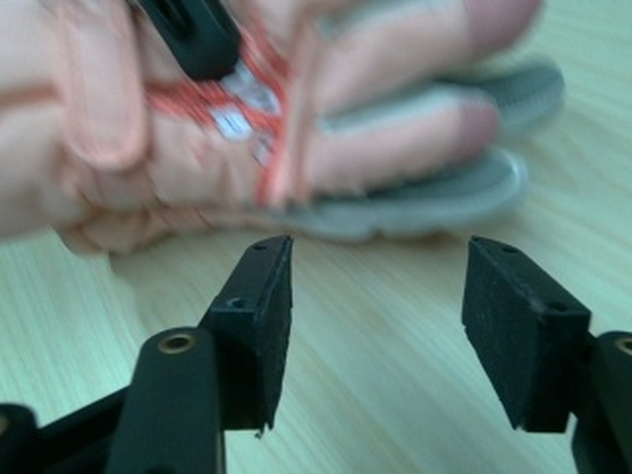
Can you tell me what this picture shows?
A padded peach-pink and grey glove is lying on a pale wood-grain surface, with my black gripper jaws open in front of it.
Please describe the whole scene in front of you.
I'm looking at a light surface with a wood-grain pattern, and my two black gripper jaws are spread apart at the bottom of the view. Across the top lies a slightly blurry peach and grey glove with red details and a strap. A black object can also be seen at the top, over the glove.
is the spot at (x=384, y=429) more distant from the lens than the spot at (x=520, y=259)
Yep
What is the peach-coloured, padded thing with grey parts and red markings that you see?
It's a glove.
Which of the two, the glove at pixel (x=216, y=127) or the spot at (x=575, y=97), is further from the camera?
The spot at (x=575, y=97)
